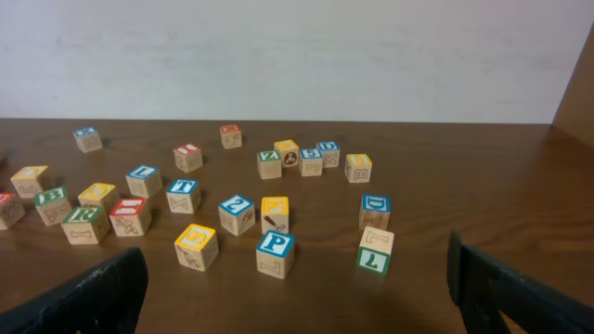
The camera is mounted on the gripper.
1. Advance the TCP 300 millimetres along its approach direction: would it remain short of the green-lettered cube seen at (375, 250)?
no
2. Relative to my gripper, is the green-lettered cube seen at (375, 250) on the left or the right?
right
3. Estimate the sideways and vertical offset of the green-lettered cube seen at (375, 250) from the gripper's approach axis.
right: 78 millimetres; down: 125 millimetres
